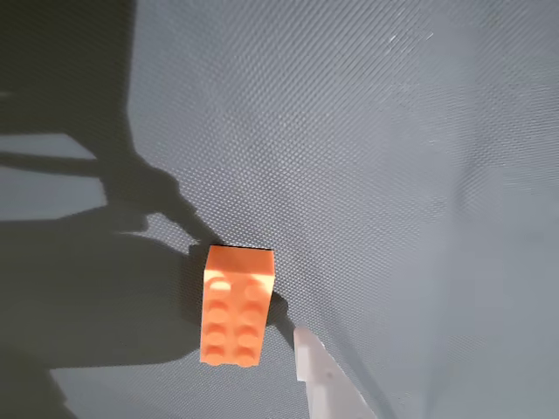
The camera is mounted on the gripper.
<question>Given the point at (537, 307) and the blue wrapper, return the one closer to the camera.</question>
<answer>not in frame</answer>
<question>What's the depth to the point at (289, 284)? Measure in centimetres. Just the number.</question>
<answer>10.7</answer>
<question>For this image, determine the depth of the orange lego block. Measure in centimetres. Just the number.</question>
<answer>9.2</answer>
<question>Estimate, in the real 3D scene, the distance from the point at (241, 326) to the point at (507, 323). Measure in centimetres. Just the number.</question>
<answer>10.6</answer>
